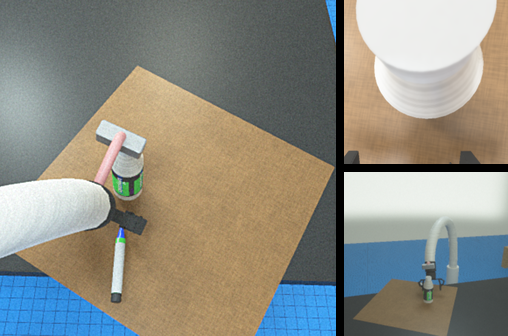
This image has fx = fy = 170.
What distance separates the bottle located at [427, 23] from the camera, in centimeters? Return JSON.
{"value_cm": 3.8}

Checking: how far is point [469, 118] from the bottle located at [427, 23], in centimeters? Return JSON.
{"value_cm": 14.7}

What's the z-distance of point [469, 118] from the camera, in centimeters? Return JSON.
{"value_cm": 17.0}

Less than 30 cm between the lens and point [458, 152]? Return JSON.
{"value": true}

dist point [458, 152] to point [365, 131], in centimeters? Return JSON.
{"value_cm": 10.0}

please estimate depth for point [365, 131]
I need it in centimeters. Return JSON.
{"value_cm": 16.9}

